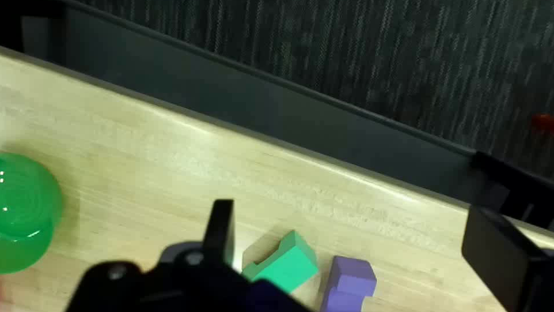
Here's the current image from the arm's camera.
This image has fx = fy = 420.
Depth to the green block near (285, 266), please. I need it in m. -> ~0.41 m.
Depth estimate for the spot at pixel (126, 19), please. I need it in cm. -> ~134 cm.
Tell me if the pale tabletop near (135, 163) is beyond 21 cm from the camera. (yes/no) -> Yes.
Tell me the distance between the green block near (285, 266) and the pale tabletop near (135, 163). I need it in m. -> ~0.18 m.
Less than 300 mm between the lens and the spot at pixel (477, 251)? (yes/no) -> Yes.
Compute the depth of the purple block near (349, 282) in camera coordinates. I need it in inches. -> ~16 in.
